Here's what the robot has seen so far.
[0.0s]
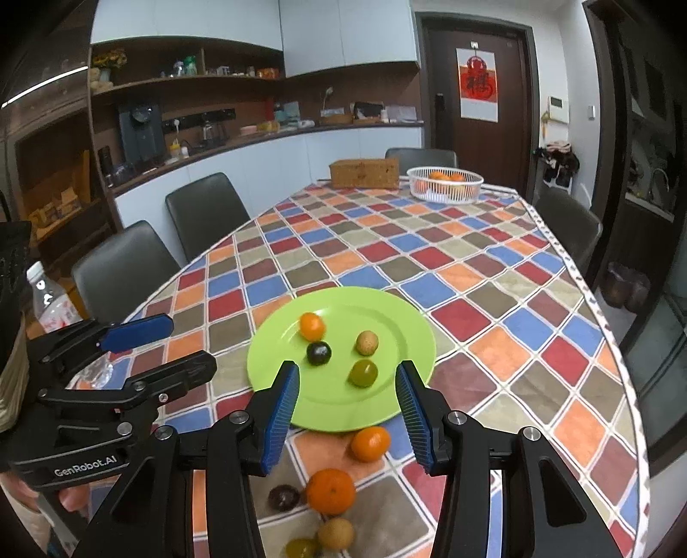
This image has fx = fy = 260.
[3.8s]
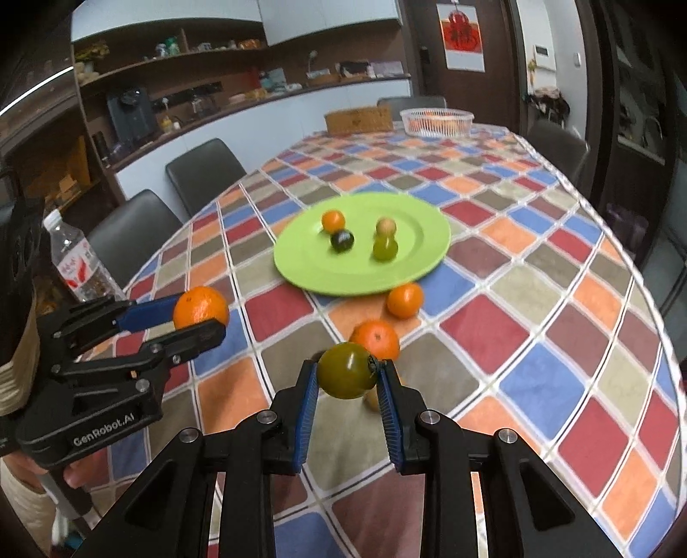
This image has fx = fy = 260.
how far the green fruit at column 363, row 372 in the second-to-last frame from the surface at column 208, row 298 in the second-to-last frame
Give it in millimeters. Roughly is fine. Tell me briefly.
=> Roughly 331 mm.
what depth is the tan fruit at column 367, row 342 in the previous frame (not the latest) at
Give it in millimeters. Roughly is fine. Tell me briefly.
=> Close to 293 mm.
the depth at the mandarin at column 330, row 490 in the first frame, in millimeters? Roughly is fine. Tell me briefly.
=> About 160 mm from the camera.
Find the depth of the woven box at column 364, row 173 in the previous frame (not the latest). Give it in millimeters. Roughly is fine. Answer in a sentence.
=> That's 886 mm.
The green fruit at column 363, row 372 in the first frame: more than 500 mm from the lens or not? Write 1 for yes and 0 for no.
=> 0
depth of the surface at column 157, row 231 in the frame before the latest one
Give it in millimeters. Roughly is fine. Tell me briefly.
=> Close to 858 mm.
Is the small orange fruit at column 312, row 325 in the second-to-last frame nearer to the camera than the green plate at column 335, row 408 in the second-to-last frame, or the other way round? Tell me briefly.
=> The green plate, I think.
